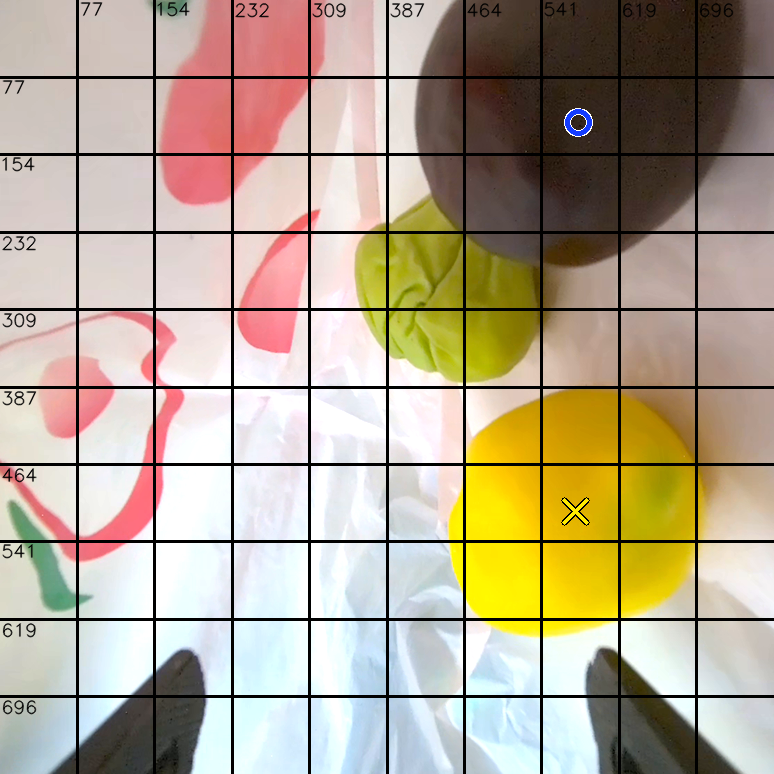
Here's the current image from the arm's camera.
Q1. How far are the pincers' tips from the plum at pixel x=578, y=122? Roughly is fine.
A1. About 4 inches.

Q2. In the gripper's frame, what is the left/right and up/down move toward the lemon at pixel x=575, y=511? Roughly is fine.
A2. Right by 2 inches, up by 1 inch.

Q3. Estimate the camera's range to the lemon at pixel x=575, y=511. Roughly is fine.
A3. About 4 inches.

